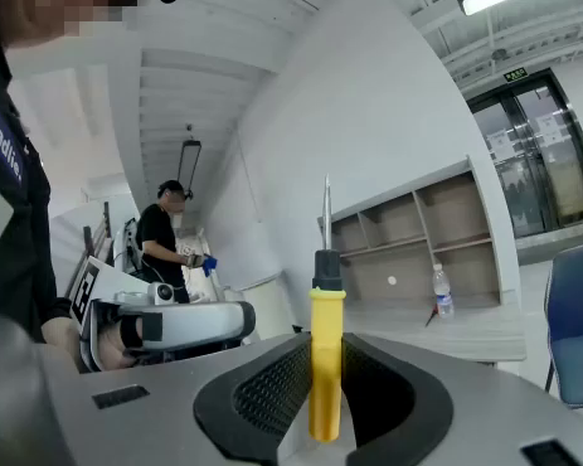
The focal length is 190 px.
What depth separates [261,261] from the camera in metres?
2.12

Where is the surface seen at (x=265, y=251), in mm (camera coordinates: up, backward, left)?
(-190, -2005, 279)

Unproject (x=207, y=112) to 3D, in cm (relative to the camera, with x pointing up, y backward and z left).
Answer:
(124.3, -178.7, 91.6)

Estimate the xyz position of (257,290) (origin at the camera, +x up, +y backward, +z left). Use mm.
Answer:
(-399, -1313, 245)

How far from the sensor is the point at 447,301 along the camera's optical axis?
20.87 inches

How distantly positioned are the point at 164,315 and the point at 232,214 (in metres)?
2.56

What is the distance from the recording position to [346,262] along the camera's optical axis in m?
1.16

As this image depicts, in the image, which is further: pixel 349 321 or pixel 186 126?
pixel 186 126

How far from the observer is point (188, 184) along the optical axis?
2.46m

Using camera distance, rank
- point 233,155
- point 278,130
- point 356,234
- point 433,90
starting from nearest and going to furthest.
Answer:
point 433,90
point 356,234
point 278,130
point 233,155

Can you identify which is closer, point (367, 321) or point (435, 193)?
point (435, 193)

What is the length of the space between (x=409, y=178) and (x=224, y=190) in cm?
241.5

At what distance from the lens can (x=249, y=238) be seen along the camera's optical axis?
2.24 meters

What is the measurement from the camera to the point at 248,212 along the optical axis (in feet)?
7.03

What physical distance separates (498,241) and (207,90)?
7.685 feet

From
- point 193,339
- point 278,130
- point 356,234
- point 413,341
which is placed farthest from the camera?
point 278,130

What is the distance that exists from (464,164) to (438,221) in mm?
267

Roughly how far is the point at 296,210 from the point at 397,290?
36.00 inches

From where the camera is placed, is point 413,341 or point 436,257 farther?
point 436,257

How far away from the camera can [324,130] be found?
1.11 meters

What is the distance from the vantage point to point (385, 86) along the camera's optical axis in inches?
29.06

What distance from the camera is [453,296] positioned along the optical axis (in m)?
0.65

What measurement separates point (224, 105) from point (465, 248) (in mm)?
2309
